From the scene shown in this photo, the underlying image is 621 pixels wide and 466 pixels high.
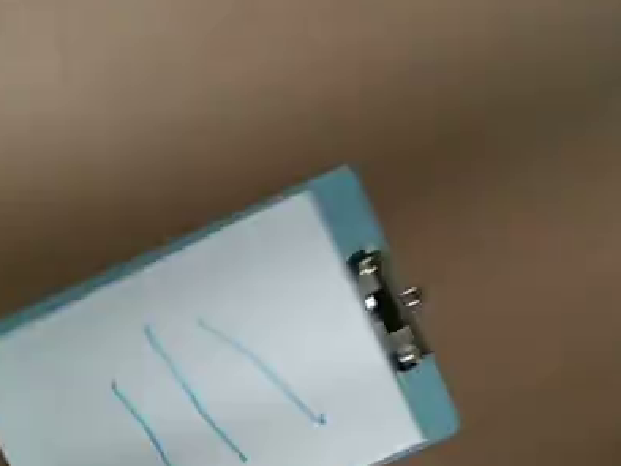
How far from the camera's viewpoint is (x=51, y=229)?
45.1 cm

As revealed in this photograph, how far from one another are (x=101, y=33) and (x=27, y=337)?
9.05 inches

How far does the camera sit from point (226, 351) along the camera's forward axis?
458 mm

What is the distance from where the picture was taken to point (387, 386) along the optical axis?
18.29 inches

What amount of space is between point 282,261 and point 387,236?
0.268 ft

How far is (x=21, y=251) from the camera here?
45.0cm

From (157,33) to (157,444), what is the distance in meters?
0.31

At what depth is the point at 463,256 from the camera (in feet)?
1.54

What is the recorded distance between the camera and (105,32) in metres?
0.45

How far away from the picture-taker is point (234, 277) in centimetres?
45.6

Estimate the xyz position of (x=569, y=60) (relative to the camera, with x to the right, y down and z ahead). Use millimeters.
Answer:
(189, -125, 469)

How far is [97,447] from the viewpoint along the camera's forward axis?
453 mm

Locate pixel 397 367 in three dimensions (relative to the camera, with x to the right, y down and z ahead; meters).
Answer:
(0.066, 0.103, 0.465)

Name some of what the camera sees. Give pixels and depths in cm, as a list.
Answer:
- clip (386, 311): 46.3 cm

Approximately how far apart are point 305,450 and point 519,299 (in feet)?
0.66
